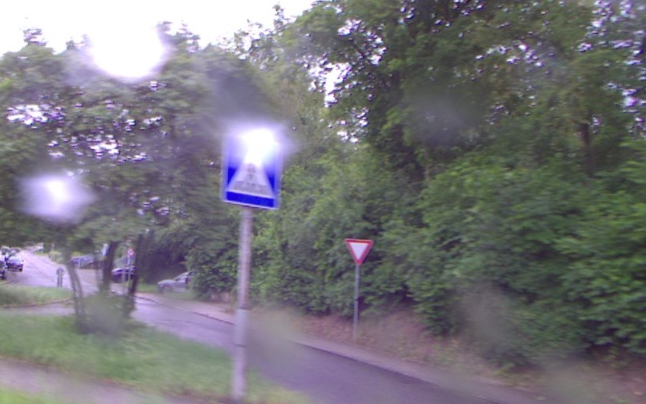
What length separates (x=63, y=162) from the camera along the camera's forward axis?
11667mm

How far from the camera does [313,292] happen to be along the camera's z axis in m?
27.1

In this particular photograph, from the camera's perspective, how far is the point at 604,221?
47.6 ft

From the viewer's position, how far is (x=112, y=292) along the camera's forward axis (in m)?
13.4

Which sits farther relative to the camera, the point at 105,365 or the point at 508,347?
the point at 508,347

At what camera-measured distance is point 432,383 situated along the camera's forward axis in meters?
16.6

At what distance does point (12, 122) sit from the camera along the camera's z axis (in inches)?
431

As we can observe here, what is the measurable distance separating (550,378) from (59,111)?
1062 centimetres

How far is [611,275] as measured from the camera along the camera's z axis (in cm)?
1431

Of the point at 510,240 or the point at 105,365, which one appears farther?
the point at 510,240

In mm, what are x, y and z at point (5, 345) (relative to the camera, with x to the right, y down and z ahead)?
(-4807, 2073, 11070)

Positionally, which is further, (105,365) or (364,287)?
(364,287)

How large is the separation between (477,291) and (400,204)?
5.59 metres

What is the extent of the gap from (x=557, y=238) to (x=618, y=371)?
9.01 ft

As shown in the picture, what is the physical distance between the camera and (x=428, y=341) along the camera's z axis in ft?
67.2

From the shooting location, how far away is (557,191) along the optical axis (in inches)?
709

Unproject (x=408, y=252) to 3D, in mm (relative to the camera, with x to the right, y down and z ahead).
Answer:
(2248, 1377, 21714)

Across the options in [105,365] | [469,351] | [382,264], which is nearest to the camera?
[105,365]

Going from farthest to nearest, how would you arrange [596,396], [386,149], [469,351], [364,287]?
[386,149]
[364,287]
[469,351]
[596,396]

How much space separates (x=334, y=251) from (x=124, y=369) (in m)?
15.5

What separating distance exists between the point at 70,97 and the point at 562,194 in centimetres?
1131

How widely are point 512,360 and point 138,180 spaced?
9.55 metres

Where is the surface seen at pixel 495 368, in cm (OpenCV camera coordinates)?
(368, 352, 1751)
